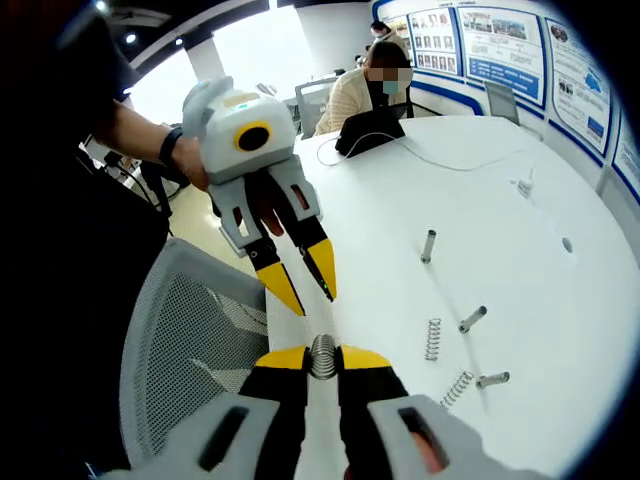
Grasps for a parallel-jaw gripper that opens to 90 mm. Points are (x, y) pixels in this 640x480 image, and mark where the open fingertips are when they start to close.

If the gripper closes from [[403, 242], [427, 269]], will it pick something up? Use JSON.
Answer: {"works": false, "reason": "misses"}

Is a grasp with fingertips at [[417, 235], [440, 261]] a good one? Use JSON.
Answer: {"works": true}

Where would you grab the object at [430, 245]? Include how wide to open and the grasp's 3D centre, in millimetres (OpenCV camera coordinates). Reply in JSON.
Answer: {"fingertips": [[417, 244], [439, 250]], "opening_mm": 33, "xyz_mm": [143, 0, 264]}

